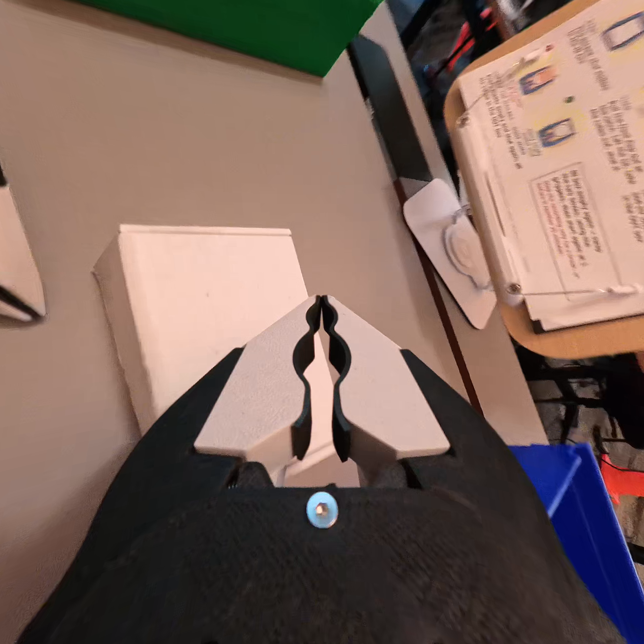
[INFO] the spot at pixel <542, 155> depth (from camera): 27 cm
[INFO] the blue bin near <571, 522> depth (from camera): 30 cm
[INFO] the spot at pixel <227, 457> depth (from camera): 6 cm
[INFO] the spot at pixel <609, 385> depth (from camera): 155 cm
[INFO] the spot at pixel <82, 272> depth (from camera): 17 cm
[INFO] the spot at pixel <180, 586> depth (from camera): 4 cm
